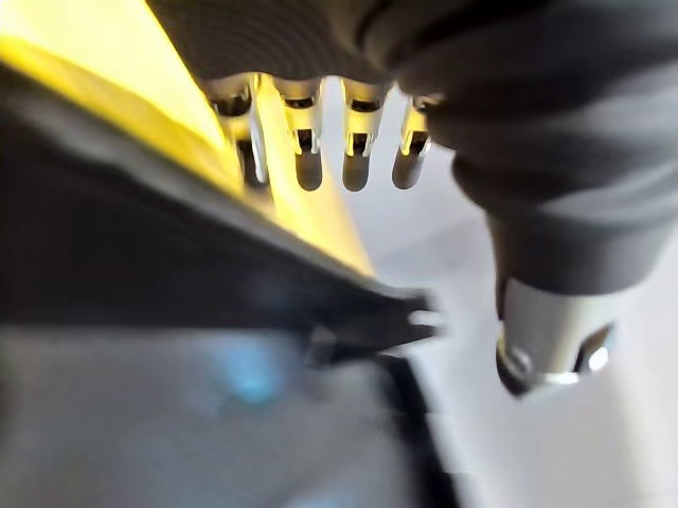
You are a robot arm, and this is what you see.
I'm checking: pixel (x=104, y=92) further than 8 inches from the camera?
no

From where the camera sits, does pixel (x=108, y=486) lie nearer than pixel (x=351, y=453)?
yes

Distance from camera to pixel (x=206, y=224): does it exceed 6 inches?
no

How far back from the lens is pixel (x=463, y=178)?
2.6 inches

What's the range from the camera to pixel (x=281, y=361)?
4.7 inches

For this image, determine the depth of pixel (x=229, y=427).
3.8 inches

